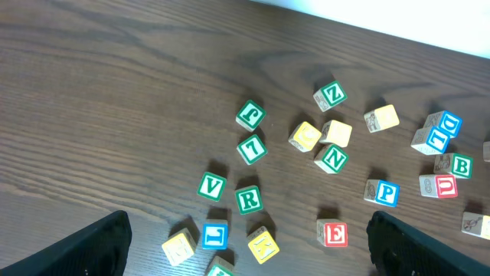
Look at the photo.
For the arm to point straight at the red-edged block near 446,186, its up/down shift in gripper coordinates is 5.4in down.
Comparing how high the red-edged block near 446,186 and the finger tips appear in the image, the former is higher.
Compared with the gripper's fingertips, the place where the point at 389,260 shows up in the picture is lower.
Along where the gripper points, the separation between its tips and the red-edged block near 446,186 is 8.1in.
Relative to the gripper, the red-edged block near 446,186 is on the right.
